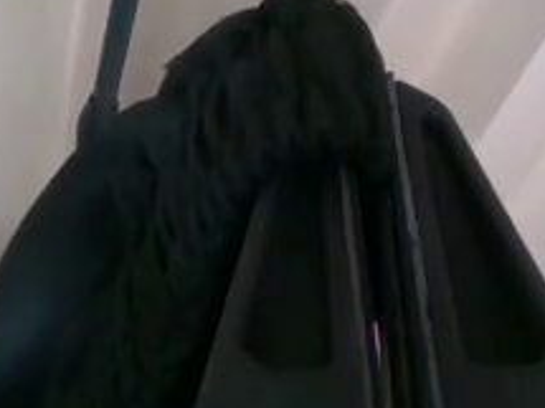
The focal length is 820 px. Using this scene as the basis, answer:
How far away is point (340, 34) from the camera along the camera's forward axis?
0.393 feet

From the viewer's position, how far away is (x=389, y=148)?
0.361ft

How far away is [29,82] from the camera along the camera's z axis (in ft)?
3.551

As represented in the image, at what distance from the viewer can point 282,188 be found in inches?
4.34

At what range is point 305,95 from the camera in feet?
0.365

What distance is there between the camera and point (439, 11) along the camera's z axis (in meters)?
0.823

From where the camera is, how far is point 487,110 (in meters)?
0.880

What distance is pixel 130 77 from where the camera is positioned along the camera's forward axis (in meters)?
0.953

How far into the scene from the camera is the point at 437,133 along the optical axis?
0.117 metres
